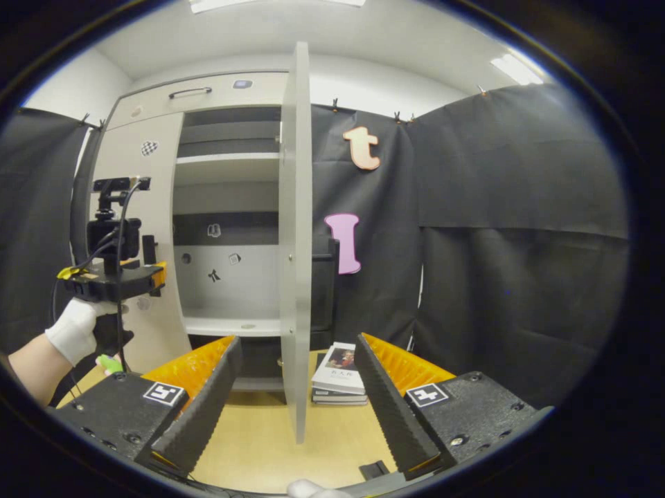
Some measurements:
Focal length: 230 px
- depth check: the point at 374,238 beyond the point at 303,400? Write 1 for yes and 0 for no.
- 1
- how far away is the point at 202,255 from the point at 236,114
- 21.5 inches
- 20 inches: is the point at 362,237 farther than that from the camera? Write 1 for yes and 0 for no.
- 1
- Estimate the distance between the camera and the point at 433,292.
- 43.2 inches
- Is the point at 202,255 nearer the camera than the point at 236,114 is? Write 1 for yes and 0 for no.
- 0
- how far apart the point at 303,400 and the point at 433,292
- 40.9 inches
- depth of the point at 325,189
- 39.4 inches
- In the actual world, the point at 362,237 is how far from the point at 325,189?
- 12.2 inches
